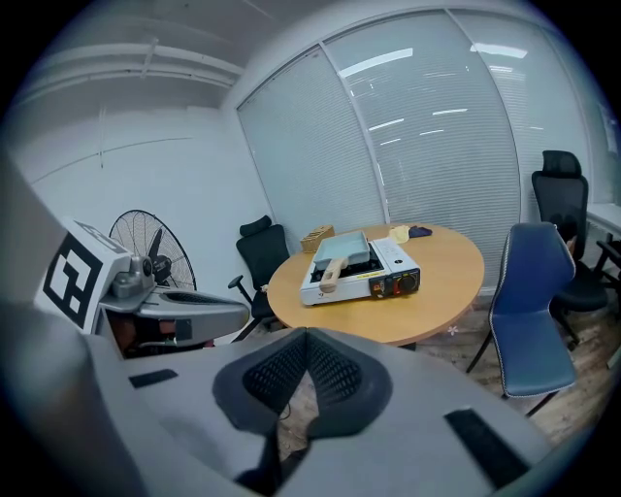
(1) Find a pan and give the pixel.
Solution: (346, 248)
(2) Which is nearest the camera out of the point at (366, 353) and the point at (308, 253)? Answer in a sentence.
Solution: Of the point at (366, 353) and the point at (308, 253), the shallower in depth is the point at (366, 353).
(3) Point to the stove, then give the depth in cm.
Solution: (361, 276), 36 centimeters
